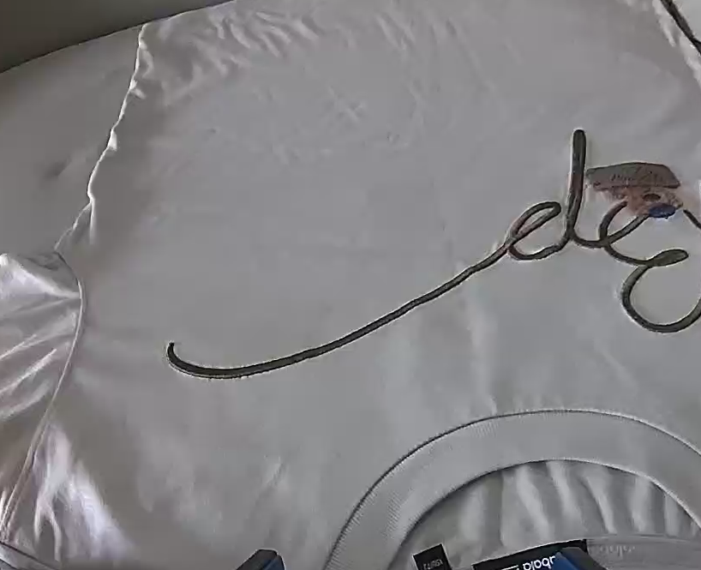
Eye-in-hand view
Q: Could you estimate how far the surface at (487,113) is from the camera? Round it. Reply in plain English.
A: In camera coordinates, the surface at (487,113) has a depth of 41 cm.
Q: Distance, the surface at (487,113) to the surface at (239,171)? Round it. Reply in plain English.
A: The straight-line distance between the surface at (487,113) and the surface at (239,171) is 16 cm.
Q: I'd like the distance from the camera to the surface at (104,312). Round it. Reply in plain English.
A: Along the camera's viewing axis, the surface at (104,312) is 34 cm out.
Q: distance camera the surface at (283,491)
Round it. Reply in plain English.
A: In this image, the depth of the surface at (283,491) is roughly 24 cm.
Q: Kindly provide the distance between the surface at (283,491) and the surface at (74,251). Round it. Reply in plain English.
A: The distance of the surface at (283,491) from the surface at (74,251) is about 23 cm.
Q: the depth at the surface at (74,251)? Round it. Reply in plain English.
A: Seen from the camera, the surface at (74,251) lies at a depth of 39 cm.
Q: From where this photo was taken, how far away is the surface at (609,454)? Round it. Reply in plain English.
A: The camera is separated from the surface at (609,454) by 22 cm.
Q: Which is closest to the camera between the surface at (239,171) and the surface at (432,433)? Reply in plain English.
A: Comparing the surface at (239,171) and the surface at (432,433), the smaller distance from the camera belongs to the surface at (432,433).
